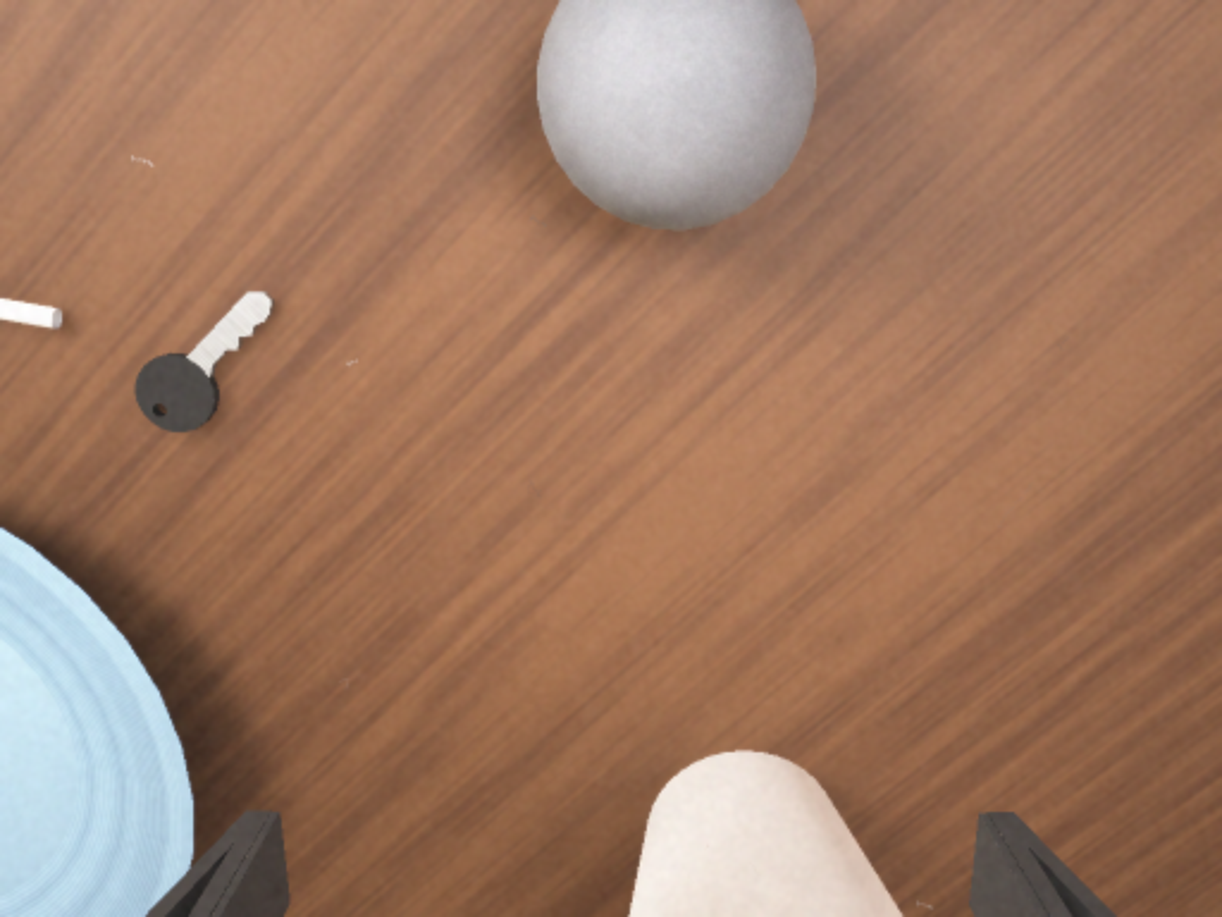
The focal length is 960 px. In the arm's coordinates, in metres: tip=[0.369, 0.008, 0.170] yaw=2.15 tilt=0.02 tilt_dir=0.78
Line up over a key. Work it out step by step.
Key: pixel (196, 371)
Going straight down, the gripper lands at: (624, 544)
Offset right in the image: about -0.119 m
Offset up in the image: about 0.054 m
Image right, in the arm's axes = (cos(yaw), sin(yaw)) = (cos(2.15), sin(2.15)) = (-0.547, 0.837)
Image up, in the arm's axes = (-sin(yaw), cos(yaw)) = (-0.837, -0.547)
Move = offset right * image right + offset up * image up = -0.119 * (-0.547, 0.837) + 0.054 * (-0.837, -0.547) = (0.020, -0.129) m
Target = tip + move = (0.369, 0.008) + (0.020, -0.129) = (0.389, -0.121) m
Length of the move = sqrt(0.020^2 + (-0.129)^2) = 0.131 m
Lined up already (within 0.02 m)? 0.131 >= 0.02, so no
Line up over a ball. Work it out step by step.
Ball: pixel (676, 103)
Going straight down, the gripper lands at: (624, 544)
Offset right in the image: about 0.011 m
Offset up in the image: about 0.119 m
Image right, in the arm's axes = (cos(yaw), sin(yaw)) = (cos(2.15), sin(2.15)) = (-0.547, 0.837)
Image up, in the arm's axes = (-sin(yaw), cos(yaw)) = (-0.837, -0.547)
Move = offset right * image right + offset up * image up = 0.011 * (-0.547, 0.837) + 0.119 * (-0.837, -0.547) = (-0.106, -0.056) m
Target = tip + move = (0.369, 0.008) + (-0.106, -0.056) = (0.263, -0.048) m
Length of the move = sqrt((-0.106)^2 + (-0.056)^2) = 0.120 m
Lined up already (within 0.02 m)? 0.120 >= 0.02, so no
